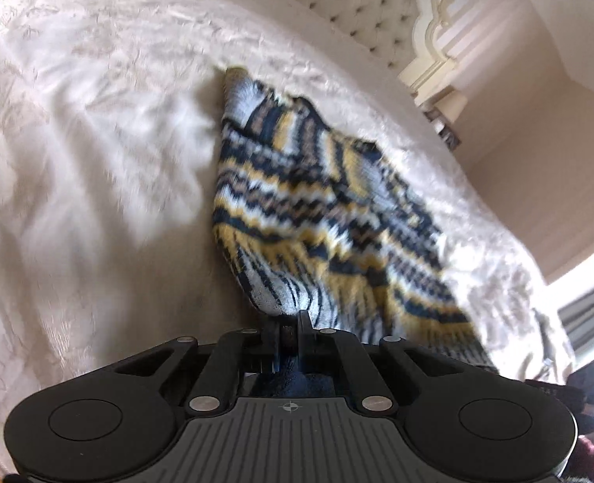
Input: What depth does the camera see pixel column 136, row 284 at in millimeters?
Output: 158mm
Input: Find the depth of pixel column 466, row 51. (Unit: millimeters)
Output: 1487mm
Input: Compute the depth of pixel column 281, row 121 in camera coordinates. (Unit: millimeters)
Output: 382mm
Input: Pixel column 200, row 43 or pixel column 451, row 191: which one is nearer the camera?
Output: pixel column 200, row 43
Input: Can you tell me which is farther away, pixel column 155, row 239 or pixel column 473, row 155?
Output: pixel column 473, row 155
